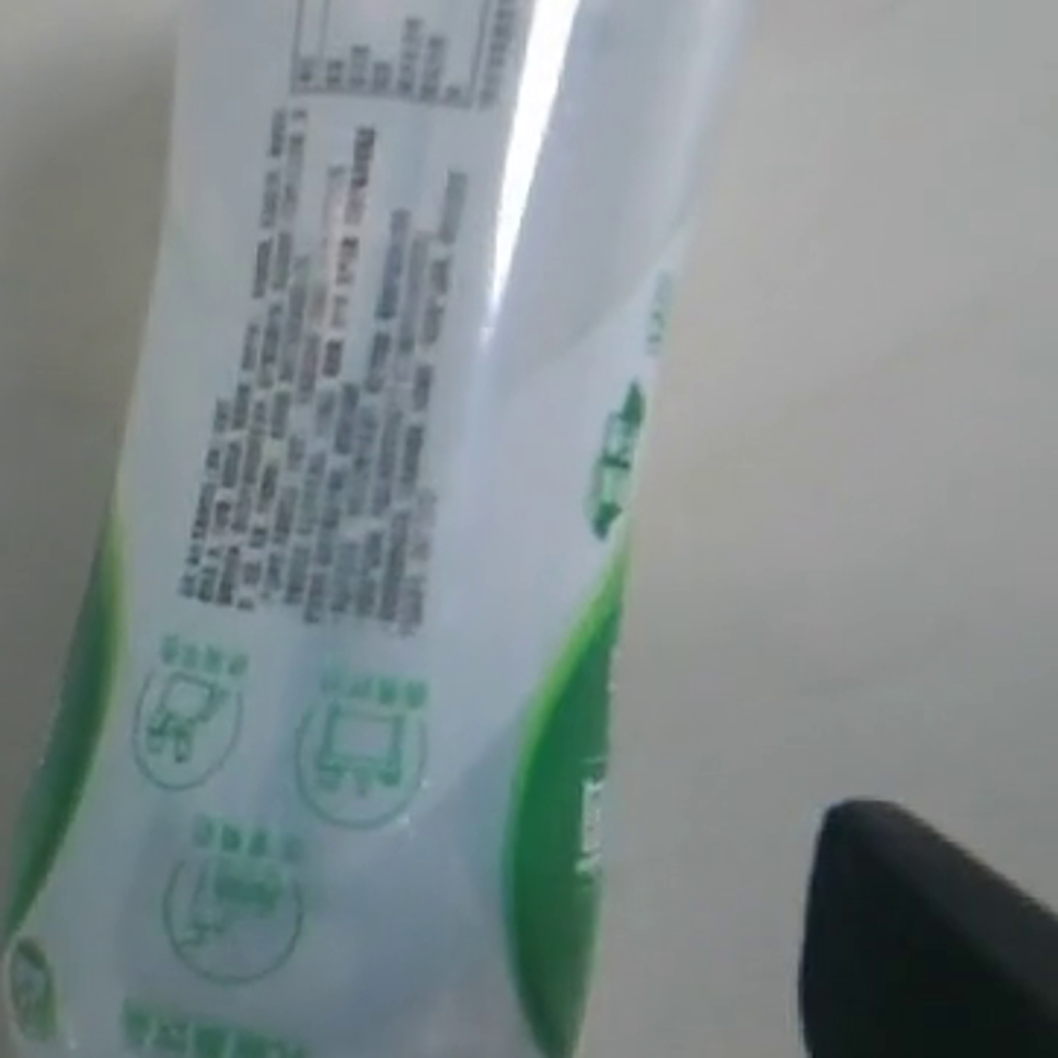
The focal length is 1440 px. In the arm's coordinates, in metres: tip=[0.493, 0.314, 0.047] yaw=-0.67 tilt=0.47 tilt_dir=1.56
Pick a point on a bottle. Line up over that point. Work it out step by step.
Bottle: pixel (363, 594)
Going straight down, the gripper lands at: (400, 885)
Offset right in the picture ≈ -0.003 m
Offset up in the picture ≈ 0.025 m
Picture right, in the arm's axes = (cos(yaw), sin(yaw)) = (cos(-0.67), sin(-0.67)) = (0.784, -0.621)
Picture up, in the arm's axes = (-sin(yaw), cos(yaw)) = (0.621, 0.784)
Move = offset right * picture right + offset up * picture up = -0.003 * (0.784, -0.621) + 0.025 * (0.621, 0.784) = (0.013, 0.021) m
Target = tip + move = (0.493, 0.314) + (0.013, 0.021) = (0.506, 0.335) m
Length of the move = sqrt(0.013^2 + 0.021^2) = 0.025 m
Lined up before moving (within 0.02 m)? 0.025 >= 0.02, so no
